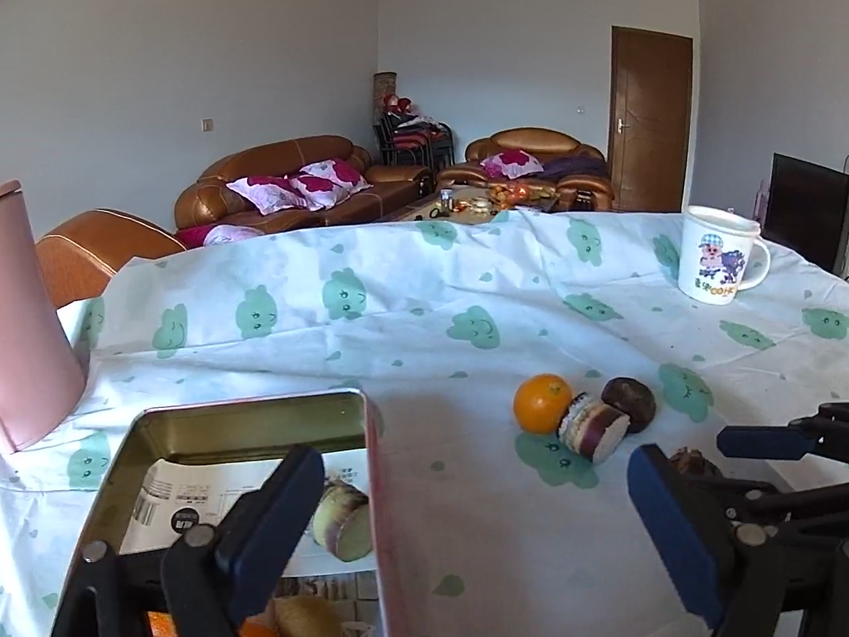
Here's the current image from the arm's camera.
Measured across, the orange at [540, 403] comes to 31 millimetres.
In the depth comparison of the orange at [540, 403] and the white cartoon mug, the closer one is the orange.
